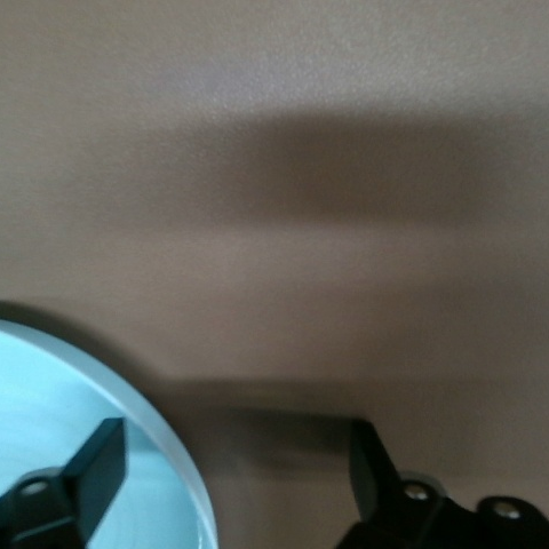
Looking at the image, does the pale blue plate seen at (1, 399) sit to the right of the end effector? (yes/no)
no
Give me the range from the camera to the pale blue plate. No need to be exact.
around 16 centimeters
